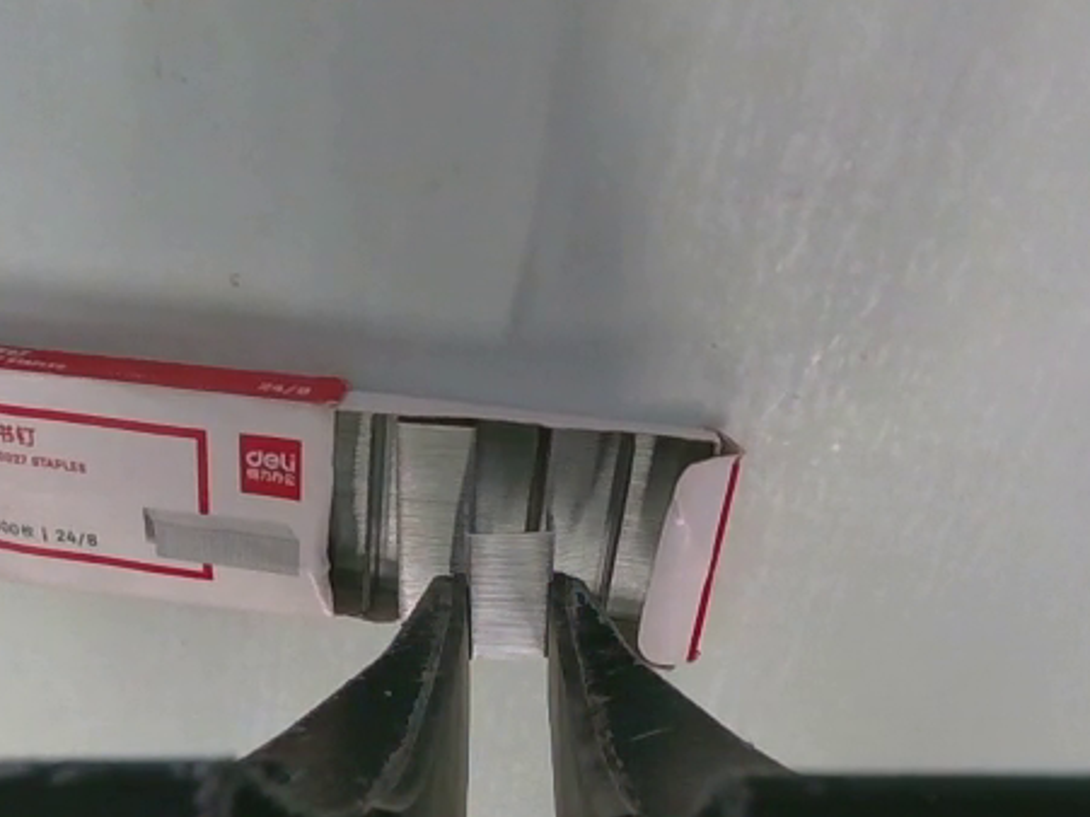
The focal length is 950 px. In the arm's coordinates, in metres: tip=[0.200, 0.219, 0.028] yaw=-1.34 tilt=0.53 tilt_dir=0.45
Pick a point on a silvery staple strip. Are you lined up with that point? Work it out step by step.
Silvery staple strip: pixel (242, 545)
Where the gripper would land: (510, 600)
Offset right in the image ≈ -0.044 m
Offset up in the image ≈ 0.007 m
Image right, in the arm's axes = (cos(yaw), sin(yaw)) = (cos(-1.34), sin(-1.34)) = (0.229, -0.973)
Image up, in the arm's axes = (-sin(yaw), cos(yaw)) = (0.973, 0.229)
Move = offset right × image right + offset up × image up = -0.044 × (0.229, -0.973) + 0.007 × (0.973, 0.229) = (-0.003, 0.044) m
Goal = tip + move = (0.200, 0.219) + (-0.003, 0.044) = (0.197, 0.263) m
Length of the move = √((-0.003)² + 0.044²) = 0.044 m
Lined up (within 0.02 m)? 0.044 ≥ 0.02, so no
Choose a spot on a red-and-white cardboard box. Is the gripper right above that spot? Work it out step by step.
Red-and-white cardboard box: pixel (90, 467)
Where the gripper would land: (510, 600)
Offset right in the image ≈ -0.067 m
Offset up in the image ≈ 0.020 m
Image right, in the arm's axes = (cos(yaw), sin(yaw)) = (cos(-1.34), sin(-1.34)) = (0.229, -0.973)
Image up, in the arm's axes = (-sin(yaw), cos(yaw)) = (0.973, 0.229)
Move = offset right × image right + offset up × image up = -0.067 × (0.229, -0.973) + 0.020 × (0.973, 0.229) = (0.004, 0.070) m
Goal = tip + move = (0.200, 0.219) + (0.004, 0.070) = (0.204, 0.289) m
Length of the move = √(0.004² + 0.070²) = 0.070 m
Lined up (within 0.02 m)? 0.070 ≥ 0.02, so no
